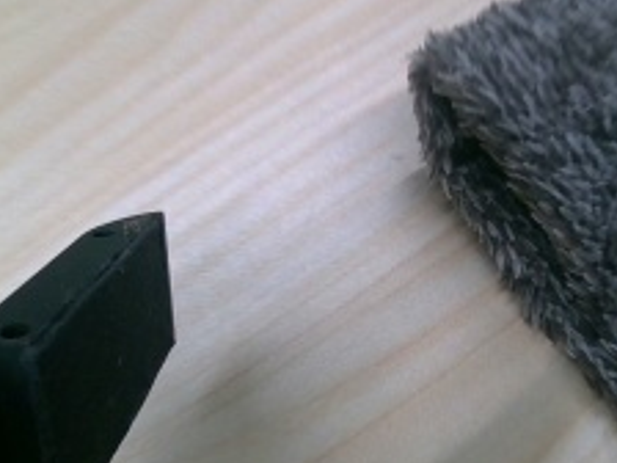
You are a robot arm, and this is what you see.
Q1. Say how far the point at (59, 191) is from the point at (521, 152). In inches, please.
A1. 3.9 inches

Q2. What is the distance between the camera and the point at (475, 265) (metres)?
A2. 0.124 metres

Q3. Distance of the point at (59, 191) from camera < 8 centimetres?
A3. no

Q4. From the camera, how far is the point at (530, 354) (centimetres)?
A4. 11.5 centimetres

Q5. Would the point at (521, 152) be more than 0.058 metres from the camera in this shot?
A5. yes

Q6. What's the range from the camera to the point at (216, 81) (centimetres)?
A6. 14.8 centimetres

